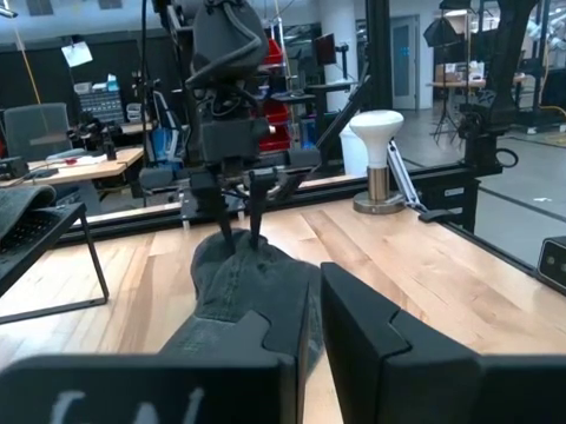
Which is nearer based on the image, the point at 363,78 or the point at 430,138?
the point at 363,78

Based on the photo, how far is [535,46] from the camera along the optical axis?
13.685 feet

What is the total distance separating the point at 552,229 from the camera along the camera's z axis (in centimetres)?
249.7

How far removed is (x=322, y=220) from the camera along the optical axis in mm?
696

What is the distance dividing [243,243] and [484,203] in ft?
10.254

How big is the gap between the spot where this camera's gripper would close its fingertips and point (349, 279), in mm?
20

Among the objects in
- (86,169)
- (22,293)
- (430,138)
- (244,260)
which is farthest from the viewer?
(430,138)

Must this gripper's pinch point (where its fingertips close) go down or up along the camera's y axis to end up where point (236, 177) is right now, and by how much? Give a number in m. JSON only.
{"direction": "up", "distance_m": 0.054}

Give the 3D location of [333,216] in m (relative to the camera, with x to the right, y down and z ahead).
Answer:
(0.093, 0.008, 0.710)

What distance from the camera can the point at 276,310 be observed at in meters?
0.075

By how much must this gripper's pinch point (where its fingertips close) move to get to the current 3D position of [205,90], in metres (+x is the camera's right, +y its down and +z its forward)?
(-0.082, -0.134, 0.248)

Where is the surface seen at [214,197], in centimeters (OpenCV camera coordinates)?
(-6.8, -1.4, 37.7)

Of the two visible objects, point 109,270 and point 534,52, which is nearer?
point 109,270

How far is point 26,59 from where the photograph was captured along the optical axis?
3.575 meters

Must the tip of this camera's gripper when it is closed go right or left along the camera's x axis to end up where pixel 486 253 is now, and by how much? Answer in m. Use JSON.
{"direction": "right", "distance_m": 0.264}

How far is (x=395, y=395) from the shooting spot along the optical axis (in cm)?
5.6

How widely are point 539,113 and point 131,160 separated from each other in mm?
4564

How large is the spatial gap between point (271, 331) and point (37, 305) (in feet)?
1.850

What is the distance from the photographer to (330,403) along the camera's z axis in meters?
0.303

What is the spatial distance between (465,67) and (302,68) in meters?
1.643

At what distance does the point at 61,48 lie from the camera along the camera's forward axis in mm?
3587

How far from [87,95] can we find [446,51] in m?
3.459

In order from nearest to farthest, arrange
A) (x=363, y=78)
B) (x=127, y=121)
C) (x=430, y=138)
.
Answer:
(x=363, y=78)
(x=127, y=121)
(x=430, y=138)

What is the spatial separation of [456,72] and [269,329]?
451.9 centimetres

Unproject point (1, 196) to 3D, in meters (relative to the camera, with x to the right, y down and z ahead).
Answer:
(-0.267, -0.015, 0.358)

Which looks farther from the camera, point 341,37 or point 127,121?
point 341,37

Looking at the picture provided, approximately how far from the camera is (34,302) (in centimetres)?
52.1
